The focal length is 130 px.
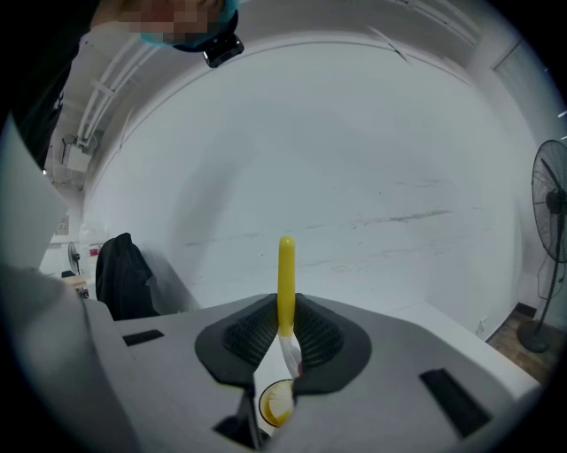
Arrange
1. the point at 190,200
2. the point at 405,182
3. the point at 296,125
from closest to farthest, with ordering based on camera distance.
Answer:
the point at 405,182 → the point at 296,125 → the point at 190,200

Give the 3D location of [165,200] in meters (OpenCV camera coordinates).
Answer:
(-0.575, -0.127, 0.509)

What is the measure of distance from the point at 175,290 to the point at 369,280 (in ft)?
2.604

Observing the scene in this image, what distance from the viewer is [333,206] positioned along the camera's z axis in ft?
1.252

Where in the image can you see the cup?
(277, 403)

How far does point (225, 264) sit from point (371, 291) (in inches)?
19.36

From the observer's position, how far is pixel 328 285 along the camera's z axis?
0.378m

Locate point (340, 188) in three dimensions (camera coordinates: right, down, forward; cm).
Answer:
(16.6, -11.4, 37.9)

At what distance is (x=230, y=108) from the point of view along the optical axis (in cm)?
46.0

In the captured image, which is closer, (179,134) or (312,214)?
(312,214)

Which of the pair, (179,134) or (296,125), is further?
(179,134)

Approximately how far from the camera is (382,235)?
356 mm

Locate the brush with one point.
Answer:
(285,275)

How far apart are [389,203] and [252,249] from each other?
45.8cm

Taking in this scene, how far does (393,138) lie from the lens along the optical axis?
1.145ft

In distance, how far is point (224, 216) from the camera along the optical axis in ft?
1.444

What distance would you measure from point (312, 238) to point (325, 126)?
38.4 cm

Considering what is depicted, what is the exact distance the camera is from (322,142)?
15.40 inches

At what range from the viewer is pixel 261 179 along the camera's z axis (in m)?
0.421
